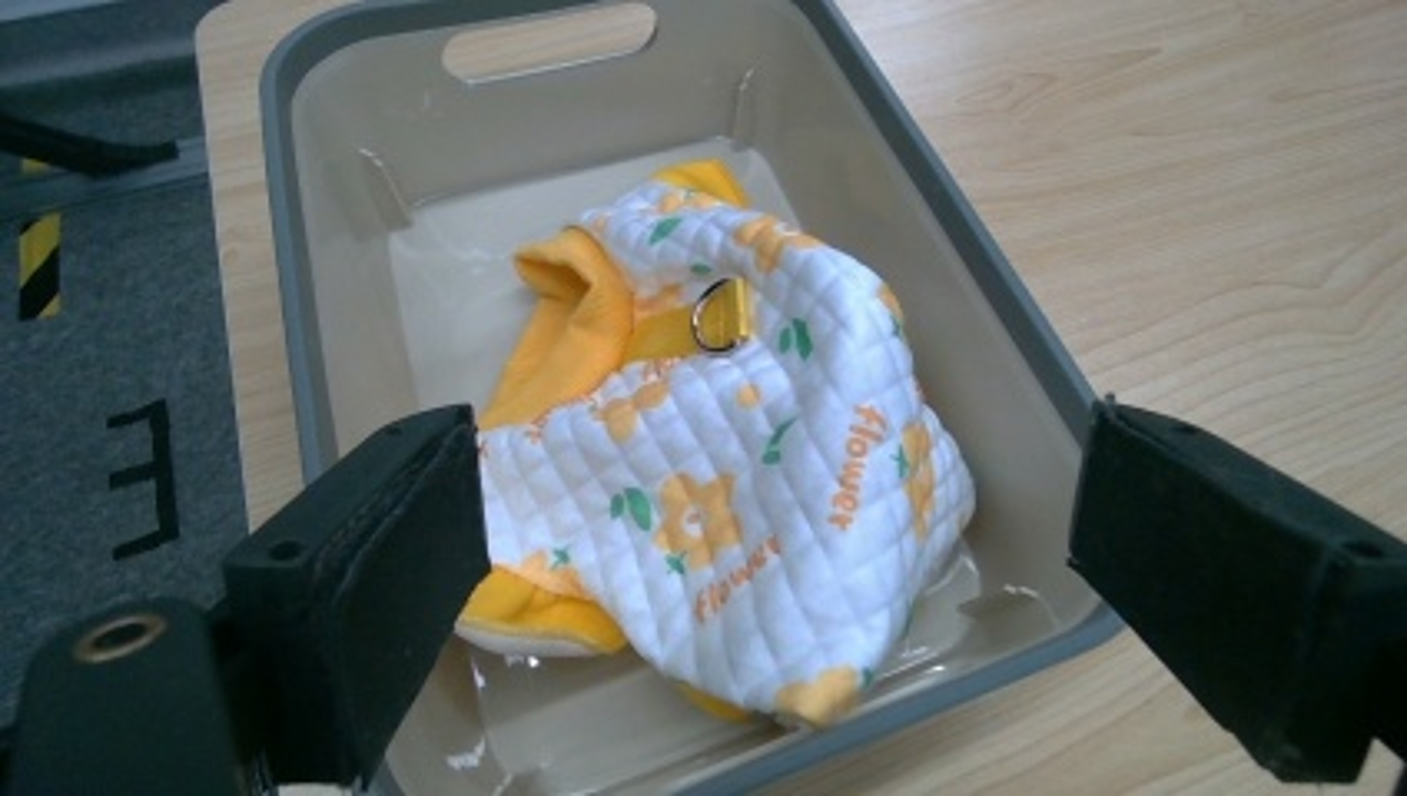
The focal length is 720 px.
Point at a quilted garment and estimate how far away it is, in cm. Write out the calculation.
Location: (735, 495)
Endpoints: (635, 648), (834, 251)
Size in pixels = √((834 − 635)² + (648 − 251)²) = 444 px
Physical size ≈ 12.2 cm
Depth = focal length × physical size / size in pixels = 720 × 12.2 / 444 = 19.8 cm
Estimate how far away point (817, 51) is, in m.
0.266
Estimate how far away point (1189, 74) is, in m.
0.388
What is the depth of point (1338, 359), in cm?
30.7
